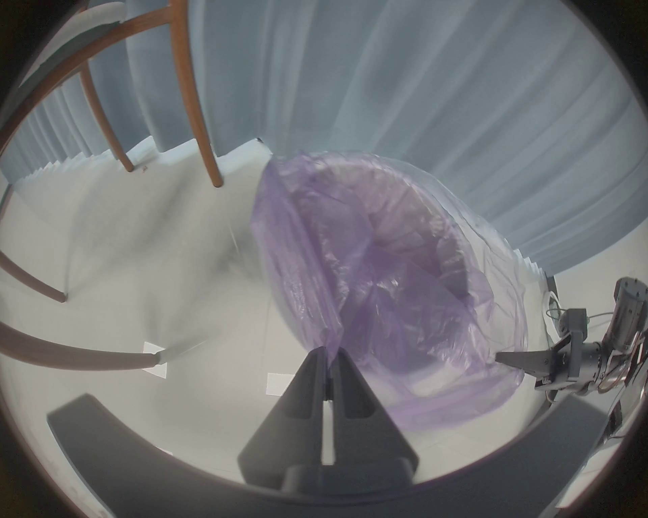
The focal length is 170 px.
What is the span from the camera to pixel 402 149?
42.2 cm

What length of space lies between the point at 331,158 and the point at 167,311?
410 mm

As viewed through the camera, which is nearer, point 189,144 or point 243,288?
point 243,288

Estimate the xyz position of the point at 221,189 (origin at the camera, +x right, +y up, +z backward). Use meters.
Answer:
(-0.275, 0.191, -0.412)

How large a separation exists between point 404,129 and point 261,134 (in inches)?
16.27

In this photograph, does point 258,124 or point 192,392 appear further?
point 258,124

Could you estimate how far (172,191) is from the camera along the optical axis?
0.367 m

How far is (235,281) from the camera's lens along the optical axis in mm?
343

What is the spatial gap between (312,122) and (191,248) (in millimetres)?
420

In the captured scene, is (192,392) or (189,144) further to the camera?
(189,144)

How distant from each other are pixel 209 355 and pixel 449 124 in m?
0.749

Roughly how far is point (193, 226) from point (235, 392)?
0.373 meters

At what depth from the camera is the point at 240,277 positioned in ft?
1.142

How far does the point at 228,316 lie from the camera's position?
31.4cm

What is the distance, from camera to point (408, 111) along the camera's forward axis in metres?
0.301

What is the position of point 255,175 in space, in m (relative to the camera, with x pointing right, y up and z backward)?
(-0.197, 0.246, -0.458)

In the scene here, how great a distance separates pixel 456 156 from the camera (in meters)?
0.348

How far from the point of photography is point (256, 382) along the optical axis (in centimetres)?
27.8

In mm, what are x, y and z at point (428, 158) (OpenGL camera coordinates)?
(300, 293, -413)

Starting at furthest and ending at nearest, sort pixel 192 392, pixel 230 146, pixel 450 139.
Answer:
pixel 230 146 → pixel 450 139 → pixel 192 392

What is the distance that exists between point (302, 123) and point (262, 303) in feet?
1.401

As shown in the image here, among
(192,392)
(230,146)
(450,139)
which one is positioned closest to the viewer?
(192,392)

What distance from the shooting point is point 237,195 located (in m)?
0.418
